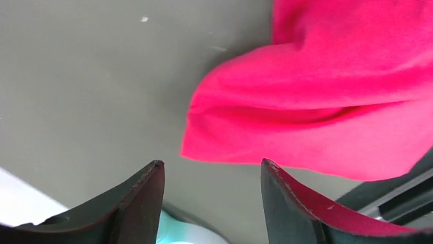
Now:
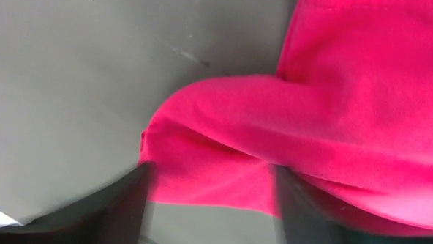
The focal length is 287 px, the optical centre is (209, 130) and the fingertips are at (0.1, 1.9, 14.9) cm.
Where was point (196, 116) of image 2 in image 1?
[221, 87]
